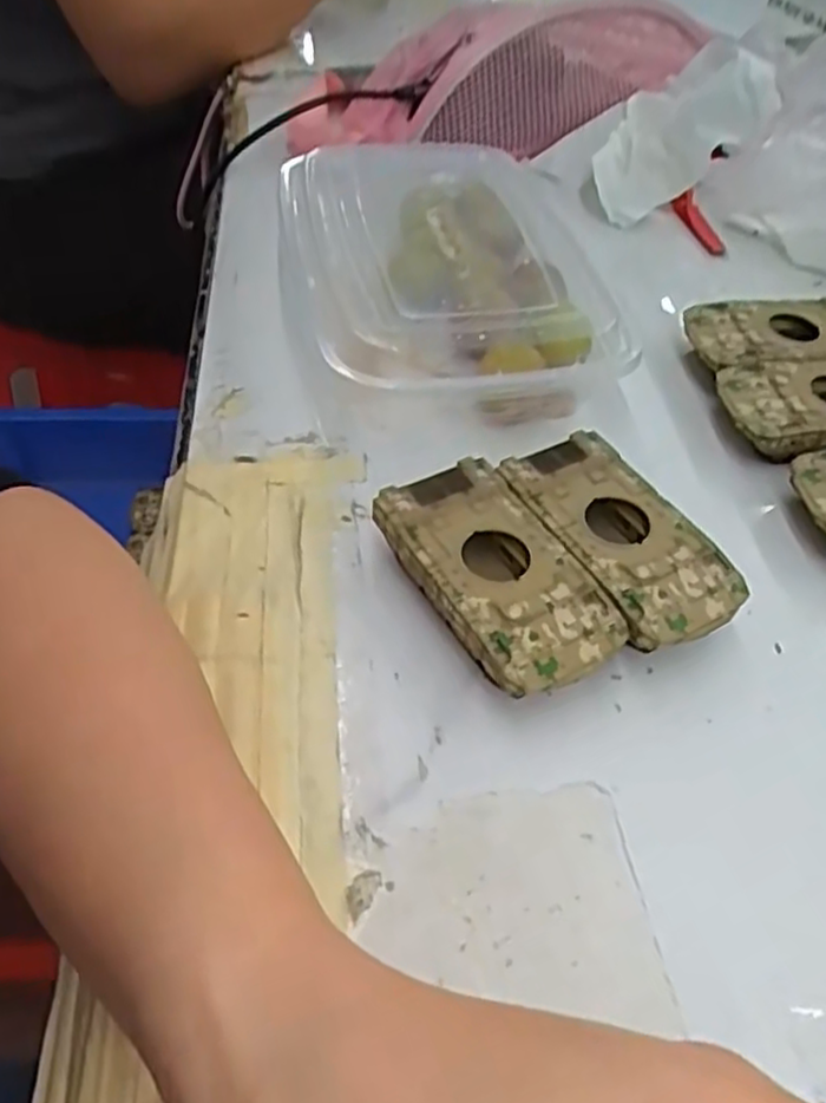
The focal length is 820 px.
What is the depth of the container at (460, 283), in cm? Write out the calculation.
Endpoints: (284, 317), (622, 317)
True size ≈ 17.2 cm
Apparent size = 622 − 284 = 338 px
Distance = focal length × true size / apparent size = 820 × 17.2 / 338 = 41.7 cm
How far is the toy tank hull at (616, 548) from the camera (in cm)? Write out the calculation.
Endpoints: (558, 444), (706, 635)
True size ≈ 9.3 cm
Apparent size = √((706 − 558)² + (635 − 444)²) = 242 px
Distance = focal length × true size / apparent size = 820 × 9.3 / 242 = 31.5 cm
